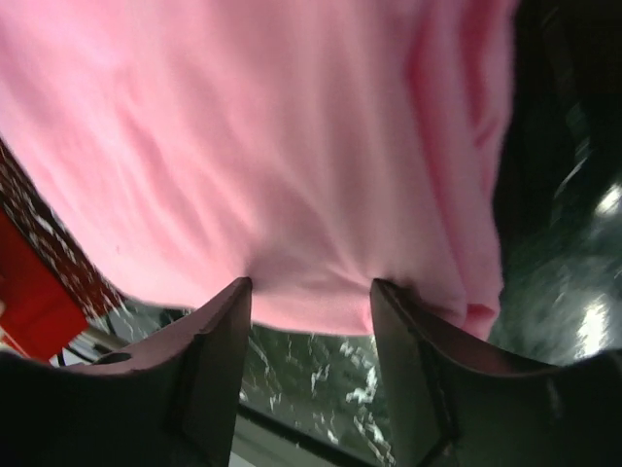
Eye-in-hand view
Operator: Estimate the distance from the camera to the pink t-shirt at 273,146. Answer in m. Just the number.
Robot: 0.122
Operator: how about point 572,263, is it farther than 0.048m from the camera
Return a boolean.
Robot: True
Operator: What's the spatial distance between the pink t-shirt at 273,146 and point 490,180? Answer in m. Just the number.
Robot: 0.065
